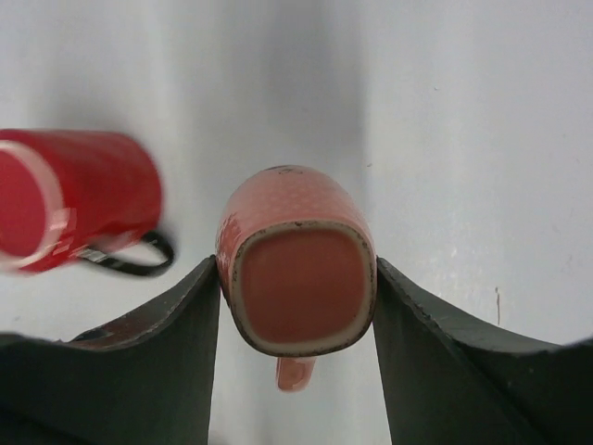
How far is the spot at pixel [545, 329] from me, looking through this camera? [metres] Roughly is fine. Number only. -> 0.23
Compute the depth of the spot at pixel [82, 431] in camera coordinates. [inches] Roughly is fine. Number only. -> 2
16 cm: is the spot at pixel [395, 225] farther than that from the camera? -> Yes.
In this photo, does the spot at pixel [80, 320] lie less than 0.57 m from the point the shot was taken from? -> Yes.
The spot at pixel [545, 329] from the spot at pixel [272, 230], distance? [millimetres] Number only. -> 219
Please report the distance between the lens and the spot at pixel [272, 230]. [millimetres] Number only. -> 104
